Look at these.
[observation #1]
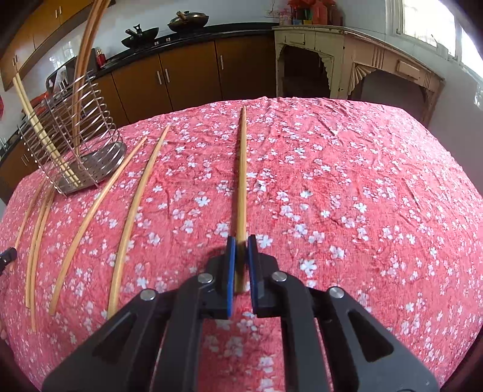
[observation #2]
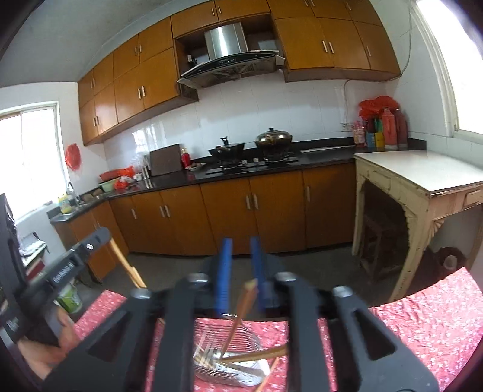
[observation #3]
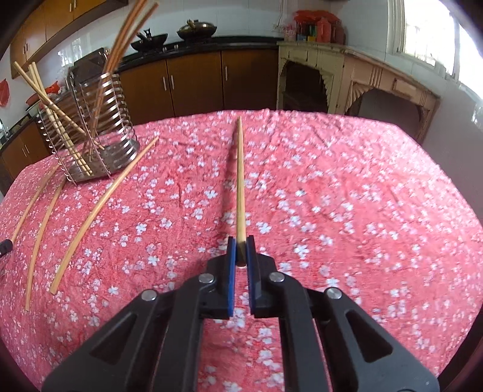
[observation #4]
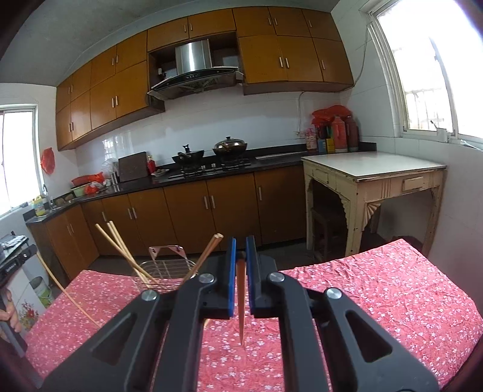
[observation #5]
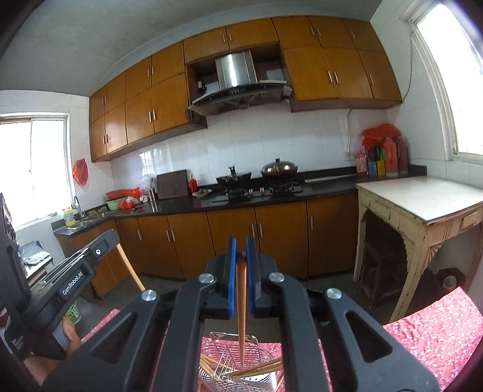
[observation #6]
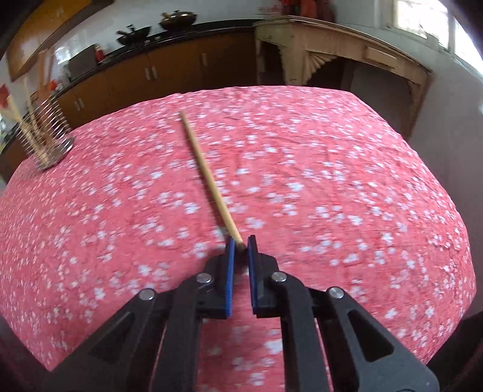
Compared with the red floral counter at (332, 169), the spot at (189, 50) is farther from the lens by 745 millimetres.
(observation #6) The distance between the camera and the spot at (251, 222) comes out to 139 millimetres.
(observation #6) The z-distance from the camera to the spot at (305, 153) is 187 millimetres.
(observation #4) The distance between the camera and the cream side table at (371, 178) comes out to 581 millimetres.
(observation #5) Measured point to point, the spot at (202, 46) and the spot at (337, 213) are 1830 millimetres apart.
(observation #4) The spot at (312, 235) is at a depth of 1403 millimetres.
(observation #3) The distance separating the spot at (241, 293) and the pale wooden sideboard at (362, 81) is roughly 729 millimetres.
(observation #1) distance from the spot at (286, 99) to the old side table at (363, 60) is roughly 439 millimetres
